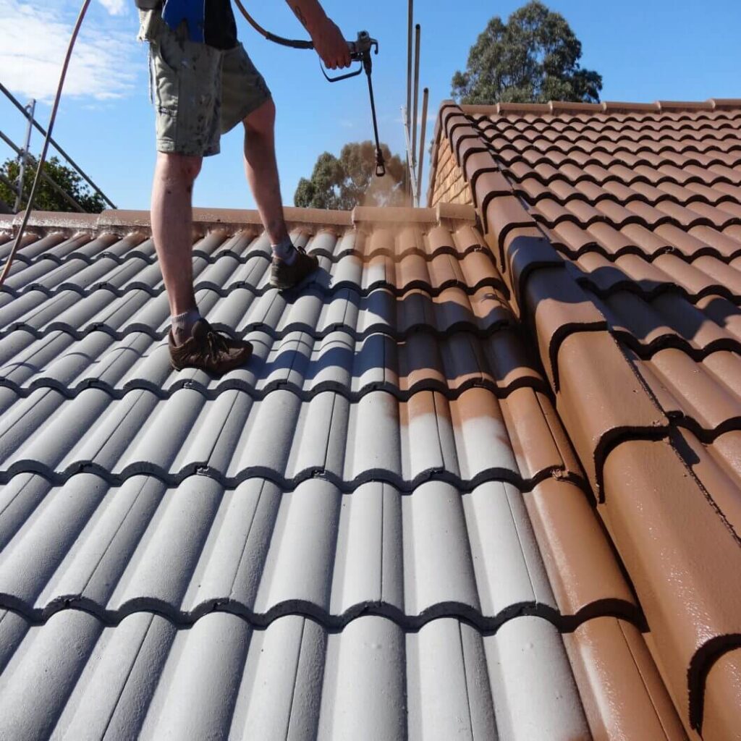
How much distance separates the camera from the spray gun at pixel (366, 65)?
About 3.70 metres.

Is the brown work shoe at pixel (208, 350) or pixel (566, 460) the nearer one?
I'd say pixel (566, 460).

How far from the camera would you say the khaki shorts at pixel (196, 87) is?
The camera is 3.26 metres from the khaki shorts at pixel (196, 87).

